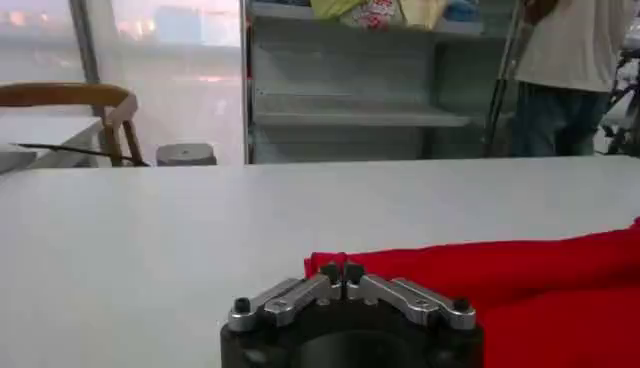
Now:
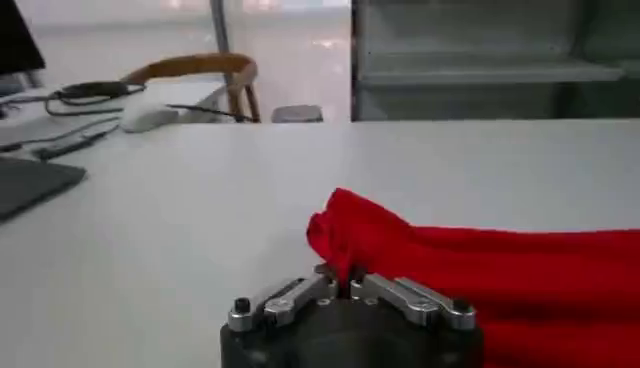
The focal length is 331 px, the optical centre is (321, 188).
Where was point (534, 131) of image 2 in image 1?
[427, 170]
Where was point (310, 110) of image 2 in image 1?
[201, 148]
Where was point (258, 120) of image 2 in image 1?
[141, 161]
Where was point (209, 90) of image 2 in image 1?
[81, 127]
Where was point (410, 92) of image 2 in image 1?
[301, 131]
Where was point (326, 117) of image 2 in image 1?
[216, 155]
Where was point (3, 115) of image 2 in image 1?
out of view
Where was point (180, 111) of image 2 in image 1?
[39, 152]
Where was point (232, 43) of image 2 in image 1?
[102, 72]
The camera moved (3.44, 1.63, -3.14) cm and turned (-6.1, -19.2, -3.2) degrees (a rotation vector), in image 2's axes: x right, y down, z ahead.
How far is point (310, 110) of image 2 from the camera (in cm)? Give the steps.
In image 1: (201, 148)
Lens distortion: small
With the camera's turn undone = (201, 148) rotated by (6.1, 19.2, 3.2) degrees = (319, 111)
Parallax in x = 319 − 310 = 9 px, too small to triangulate
Estimated depth ≈ 164.6 cm
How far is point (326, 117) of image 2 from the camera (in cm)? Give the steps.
In image 1: (216, 155)
Lens distortion: small
With the camera's turn undone = (216, 155) rotated by (6.1, 19.2, 3.2) degrees = (332, 118)
Parallax in x = 332 − 326 = 6 px, too small to triangulate
Estimated depth ≈ 187.1 cm
